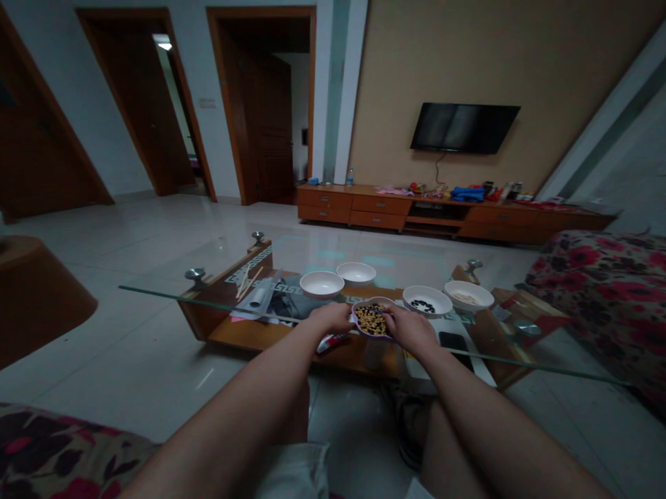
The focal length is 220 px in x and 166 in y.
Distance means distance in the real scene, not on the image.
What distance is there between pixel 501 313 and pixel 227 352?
1.067 metres

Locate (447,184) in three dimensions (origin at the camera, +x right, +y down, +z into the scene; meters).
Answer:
(1.021, -0.772, 1.877)

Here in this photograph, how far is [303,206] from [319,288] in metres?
1.531

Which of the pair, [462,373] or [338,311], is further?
[338,311]

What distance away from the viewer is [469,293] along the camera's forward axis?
0.616m

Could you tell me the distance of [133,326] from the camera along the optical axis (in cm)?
96.0

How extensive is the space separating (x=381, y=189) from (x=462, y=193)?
65.6cm

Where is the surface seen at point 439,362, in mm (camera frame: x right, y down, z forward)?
(161, 225, 331)

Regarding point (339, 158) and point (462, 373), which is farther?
point (339, 158)

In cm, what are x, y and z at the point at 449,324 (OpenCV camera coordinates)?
(40.1, 33.8, 74.6)

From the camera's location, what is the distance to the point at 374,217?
191.9 cm

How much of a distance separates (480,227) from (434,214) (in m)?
0.401

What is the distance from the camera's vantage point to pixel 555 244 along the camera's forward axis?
106.3 cm

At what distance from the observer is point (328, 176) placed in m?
2.067

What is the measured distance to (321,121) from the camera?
174.3cm

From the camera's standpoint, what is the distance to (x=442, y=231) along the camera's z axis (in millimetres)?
1912

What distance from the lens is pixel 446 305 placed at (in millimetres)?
536

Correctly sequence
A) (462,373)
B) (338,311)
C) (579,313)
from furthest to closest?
(579,313) → (338,311) → (462,373)

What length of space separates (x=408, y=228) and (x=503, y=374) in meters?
1.677

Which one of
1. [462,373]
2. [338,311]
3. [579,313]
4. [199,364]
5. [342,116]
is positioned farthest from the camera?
[342,116]

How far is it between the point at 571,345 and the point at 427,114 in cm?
402.1

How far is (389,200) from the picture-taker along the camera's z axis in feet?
5.881
